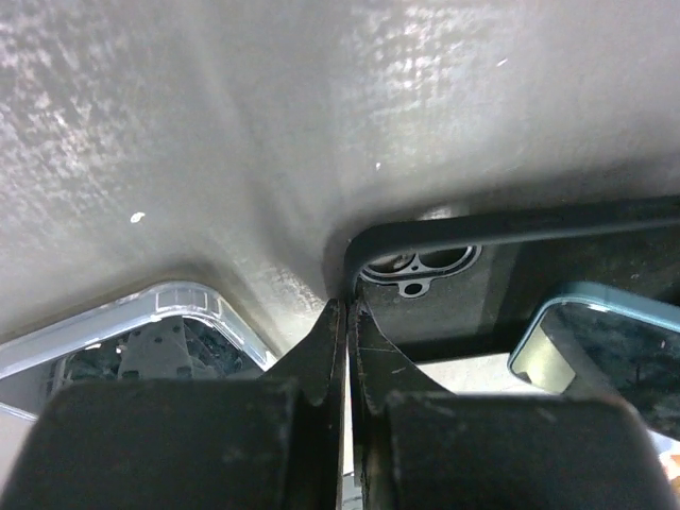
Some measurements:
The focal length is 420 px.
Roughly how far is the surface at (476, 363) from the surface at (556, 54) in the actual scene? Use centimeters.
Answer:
14.5 centimeters
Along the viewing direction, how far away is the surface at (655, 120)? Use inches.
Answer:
5.1 inches
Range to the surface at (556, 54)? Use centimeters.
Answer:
10.2 centimeters
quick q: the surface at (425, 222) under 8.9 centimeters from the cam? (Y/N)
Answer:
N
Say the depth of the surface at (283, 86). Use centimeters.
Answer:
8.9 centimeters
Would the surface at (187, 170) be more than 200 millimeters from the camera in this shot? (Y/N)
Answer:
N
